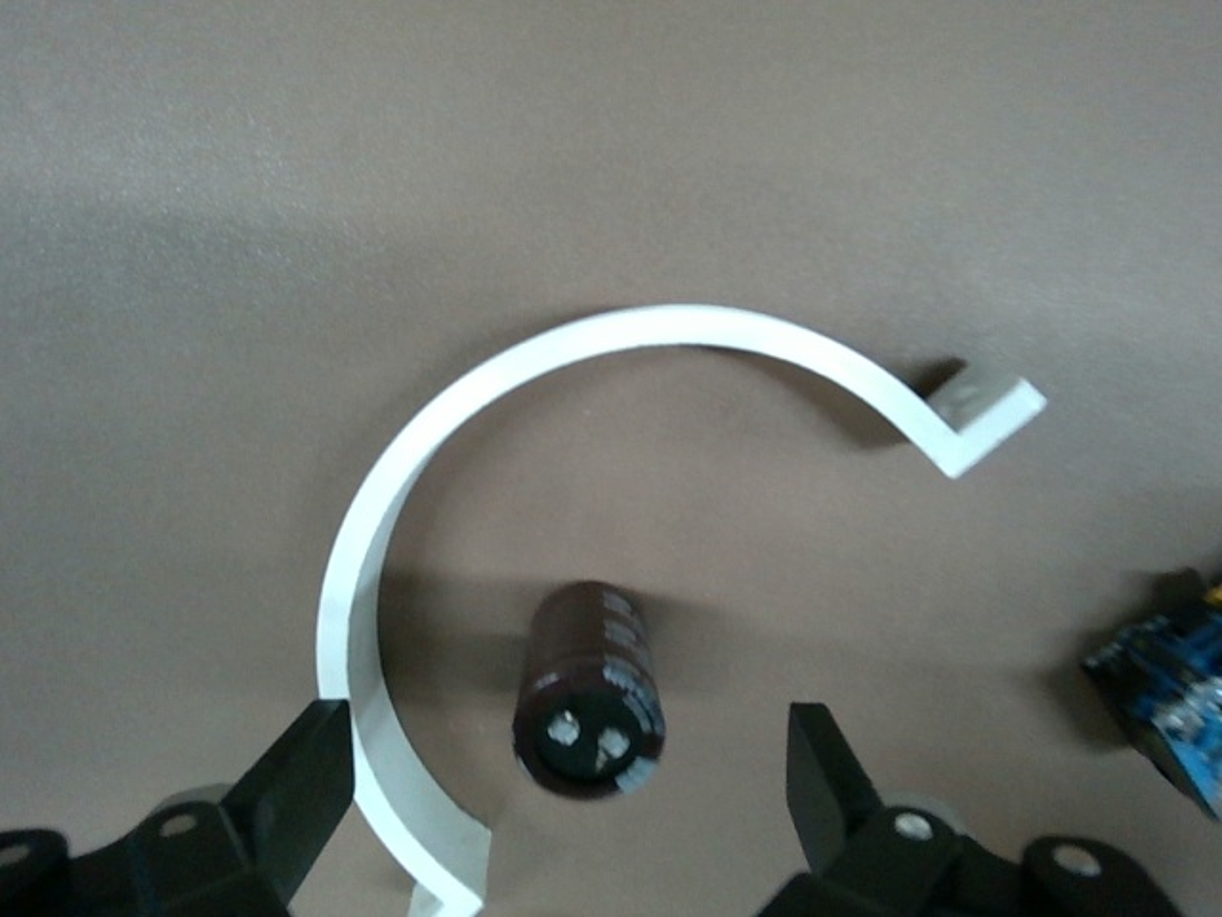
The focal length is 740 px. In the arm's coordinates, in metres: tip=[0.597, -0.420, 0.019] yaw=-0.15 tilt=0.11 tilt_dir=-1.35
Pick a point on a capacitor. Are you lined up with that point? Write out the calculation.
Capacitor: pixel (587, 721)
Going straight down, the gripper lands at: (570, 746)
Error right in the picture ≈ 0.004 m
Error up in the picture ≈ 0.016 m
Picture right, in the arm's axes = (cos(yaw), sin(yaw)) = (cos(-0.15), sin(-0.15)) = (0.989, -0.149)
Picture up, in the arm's axes = (-sin(yaw), cos(yaw)) = (0.149, 0.989)
Move = error right × picture right + error up × picture up = 0.004 × (0.989, -0.149) + 0.016 × (0.149, 0.989) = (0.006, 0.015) m
Goal = tip + move = (0.597, -0.420) + (0.006, 0.015) = (0.603, -0.405) m
Distance to move = √(0.006² + 0.015²) = 0.016 m
Lined up (within 0.02 m)? 0.016 < 0.02, so yes
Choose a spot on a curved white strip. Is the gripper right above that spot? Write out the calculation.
Curved white strip: pixel (978, 409)
Going straight down, the gripper lands at: (570, 746)
Error right in the picture ≈ 0.087 m
Error up in the picture ≈ 0.073 m
Picture right, in the arm's axes = (cos(yaw), sin(yaw)) = (cos(-0.15), sin(-0.15)) = (0.989, -0.149)
Picture up, in the arm's axes = (-sin(yaw), cos(yaw)) = (0.149, 0.989)
Move = error right × picture right + error up × picture up = 0.087 × (0.989, -0.149) + 0.073 × (0.149, 0.989) = (0.097, 0.059) m
Goal = tip + move = (0.597, -0.420) + (0.097, 0.059) = (0.694, -0.361) m
Distance to move = √(0.097² + 0.059²) = 0.114 m
Lined up (within 0.02 m)? 0.114 ≥ 0.02, so no
